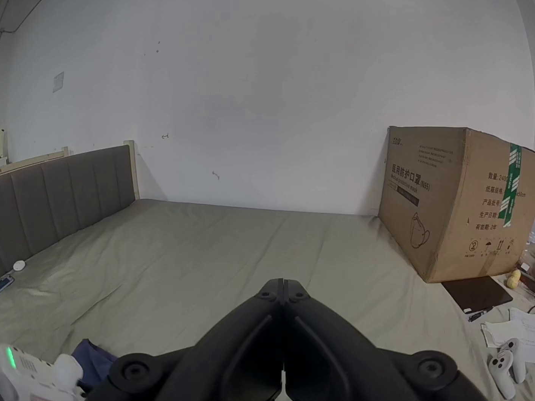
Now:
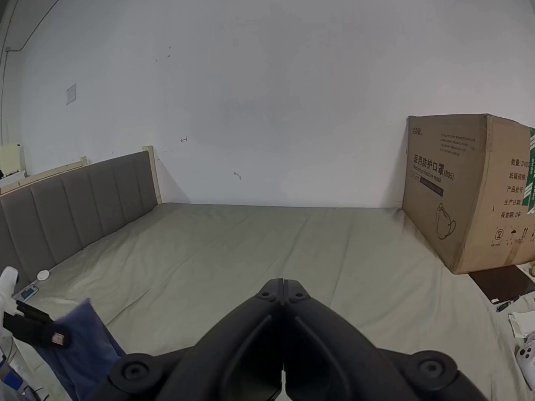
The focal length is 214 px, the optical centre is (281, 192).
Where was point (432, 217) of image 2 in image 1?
[407, 226]
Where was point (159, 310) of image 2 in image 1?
[130, 306]
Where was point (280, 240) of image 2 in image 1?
[254, 241]
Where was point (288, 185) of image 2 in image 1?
[266, 188]
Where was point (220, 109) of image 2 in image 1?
[203, 108]
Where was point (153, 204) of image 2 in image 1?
[130, 200]
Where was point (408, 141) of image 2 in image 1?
[387, 150]
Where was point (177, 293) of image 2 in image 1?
[149, 290]
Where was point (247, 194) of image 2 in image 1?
[225, 194]
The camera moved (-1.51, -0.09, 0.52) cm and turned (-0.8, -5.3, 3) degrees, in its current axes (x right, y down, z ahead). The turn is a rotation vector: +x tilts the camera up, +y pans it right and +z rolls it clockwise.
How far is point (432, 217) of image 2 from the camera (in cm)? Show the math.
Same point in image 1: (407, 226)
Lens distortion: too large to triangulate
Depth ≈ 71.8 cm
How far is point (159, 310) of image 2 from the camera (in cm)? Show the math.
Same point in image 1: (130, 306)
Lens distortion: too large to triangulate
Depth ≈ 44.8 cm
